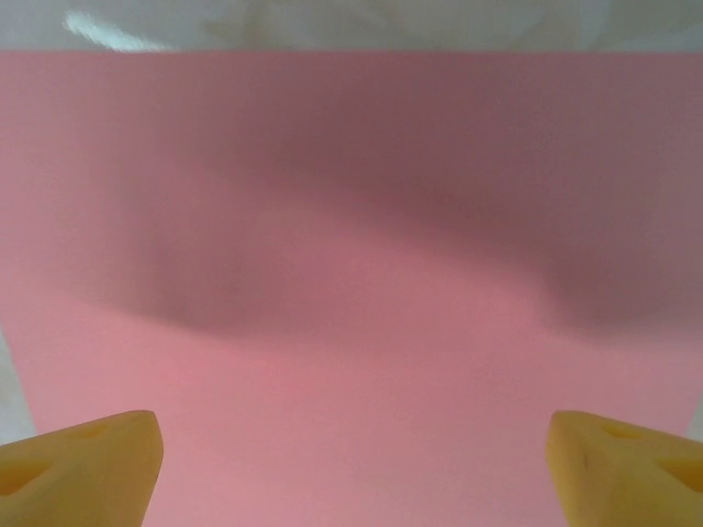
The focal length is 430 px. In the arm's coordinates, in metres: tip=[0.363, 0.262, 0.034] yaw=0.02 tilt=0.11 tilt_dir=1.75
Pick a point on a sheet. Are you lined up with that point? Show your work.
Sheet: pixel (352, 286)
Going straight down, the gripper lands at: (355, 375)
Offset right in the picture ≈ -0.001 m
Offset up in the picture ≈ 0.026 m
Picture right, in the arm's axes = (cos(yaw), sin(yaw)) = (cos(0.02), sin(0.02)) = (1.000, 0.020)
Picture up, in the arm's axes = (-sin(yaw), cos(yaw)) = (-0.020, 1.000)
Move = offset right × picture right + offset up × picture up = -0.001 × (1.000, 0.020) + 0.026 × (-0.020, 1.000) = (-0.002, 0.026) m
Goal = tip + move = (0.363, 0.262) + (-0.002, 0.026) = (0.361, 0.288) m
Length of the move = √((-0.002)² + 0.026²) = 0.026 m
Lined up (within 0.02 m)? 0.026 ≥ 0.02, so no
